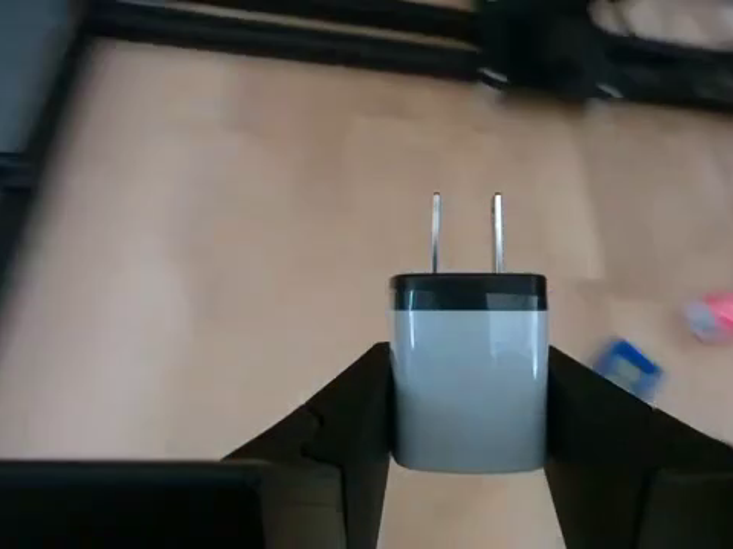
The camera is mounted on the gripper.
**For this image, determine the depth of pixel (28,116). Reply in plain English.**
It's about 337 mm away.

**For this image, determine the depth of the white-grey wall charger near (466,359). Reply in plain English.**
It's about 87 mm away.

**For this image, determine the depth of pixel (452,78). Reply in plain English.**
It's about 429 mm away.

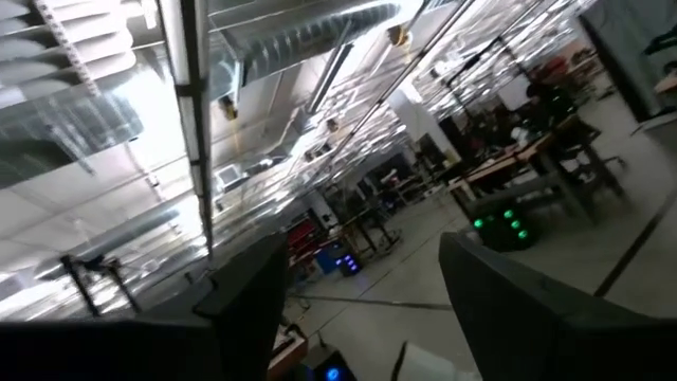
**For this image, determine the depth of pixel (653,146). Reply in plain English.**
It's about 3441 mm away.

**For this image, determine the depth of pixel (433,38). Reply in plain English.**
It's about 4594 mm away.

**For this image, determine the depth of pixel (529,215). Reply in plain English.**
It's about 3518 mm away.

